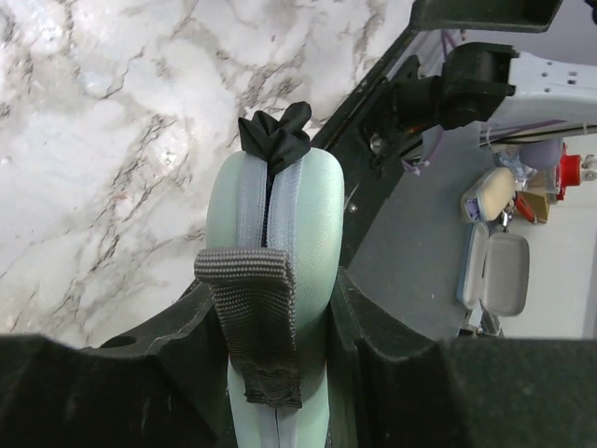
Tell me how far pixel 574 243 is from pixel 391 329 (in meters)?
2.191

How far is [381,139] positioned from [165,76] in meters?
0.299

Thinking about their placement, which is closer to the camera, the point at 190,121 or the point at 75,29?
the point at 75,29

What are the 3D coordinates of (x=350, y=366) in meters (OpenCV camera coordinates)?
(0.009, 0.026, 0.069)

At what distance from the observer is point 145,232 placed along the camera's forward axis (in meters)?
0.277

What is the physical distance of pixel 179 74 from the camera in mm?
293

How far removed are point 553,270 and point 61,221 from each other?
82.99 inches

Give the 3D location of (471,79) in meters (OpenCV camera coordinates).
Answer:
(0.196, -0.171, 0.416)

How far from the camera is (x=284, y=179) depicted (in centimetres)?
10.7

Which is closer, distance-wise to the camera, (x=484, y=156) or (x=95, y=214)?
(x=95, y=214)

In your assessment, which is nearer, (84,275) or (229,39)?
(84,275)

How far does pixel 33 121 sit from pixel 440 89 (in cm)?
42.7

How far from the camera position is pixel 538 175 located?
3.254ft

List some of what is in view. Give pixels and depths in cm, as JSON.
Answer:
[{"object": "umbrella", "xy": [275, 138], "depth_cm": 11.1}]

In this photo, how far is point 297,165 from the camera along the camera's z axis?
11.0 centimetres

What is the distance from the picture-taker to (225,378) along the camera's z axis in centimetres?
10.7

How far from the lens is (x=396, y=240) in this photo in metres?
0.546

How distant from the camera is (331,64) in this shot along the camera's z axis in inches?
16.92
